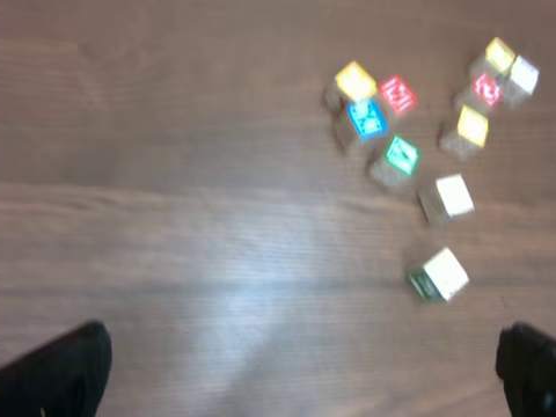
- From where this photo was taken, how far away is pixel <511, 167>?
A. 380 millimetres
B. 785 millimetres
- A. 380 millimetres
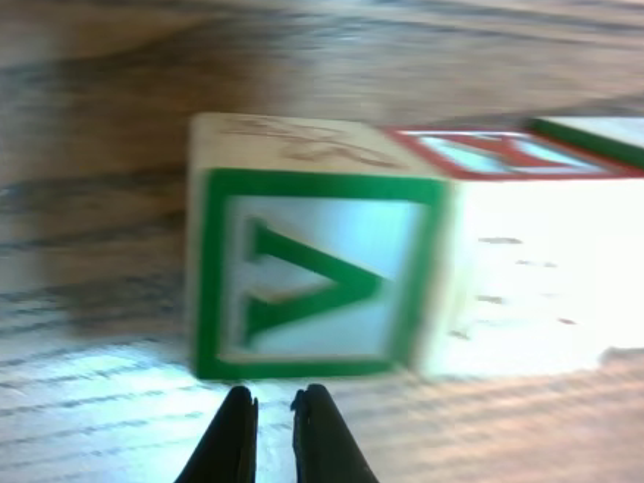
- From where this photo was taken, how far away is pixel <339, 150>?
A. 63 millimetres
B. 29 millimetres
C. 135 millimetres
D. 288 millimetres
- A. 63 millimetres
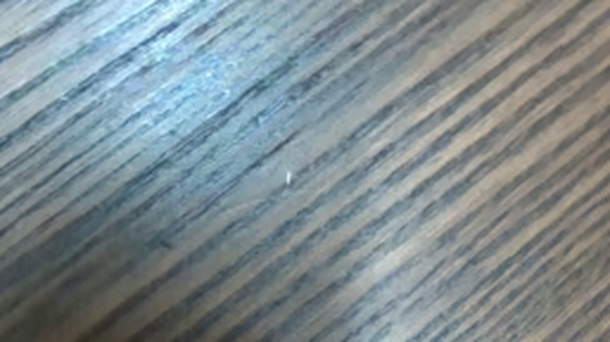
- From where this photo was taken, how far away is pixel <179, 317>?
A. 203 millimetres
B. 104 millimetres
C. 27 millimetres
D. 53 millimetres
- B. 104 millimetres
